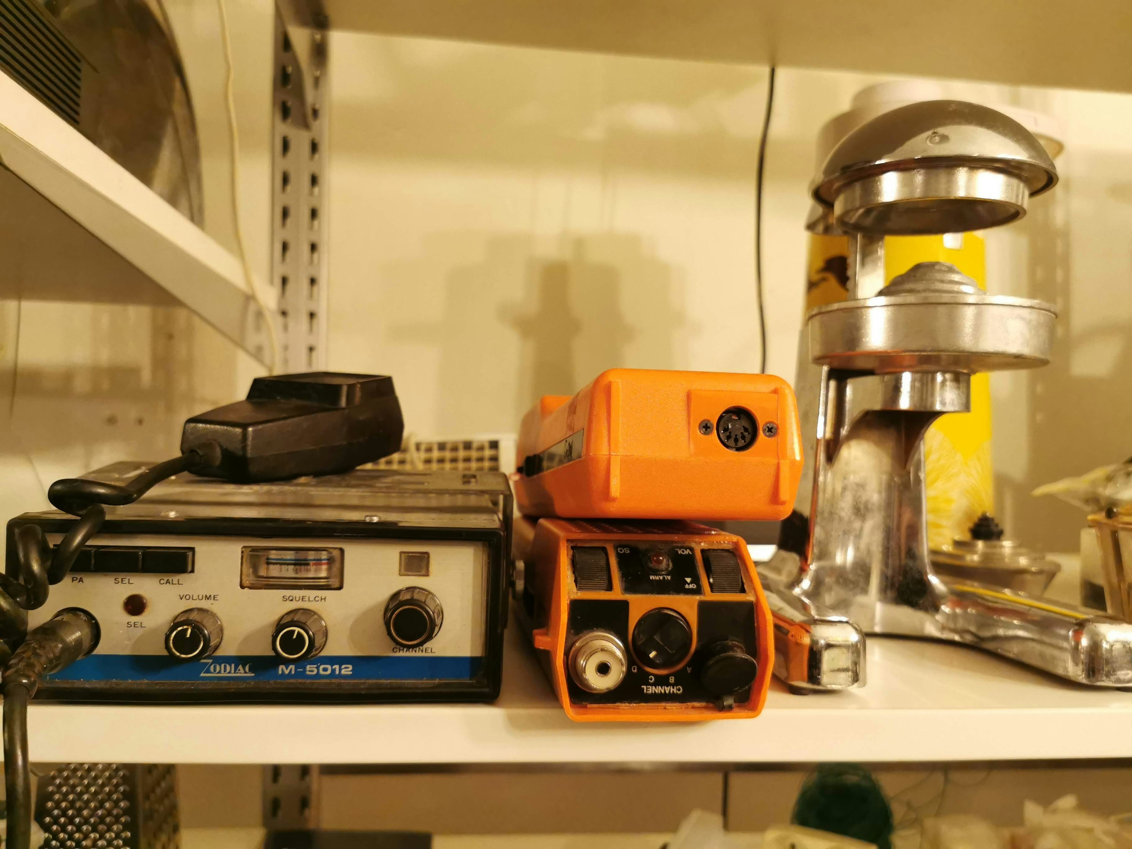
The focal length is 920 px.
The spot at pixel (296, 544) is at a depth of 38.6 centimetres.
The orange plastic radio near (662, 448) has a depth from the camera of 36.5 centimetres.
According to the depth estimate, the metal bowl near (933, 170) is 44.8 centimetres from the camera.
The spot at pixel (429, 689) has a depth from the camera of 39.1 centimetres.
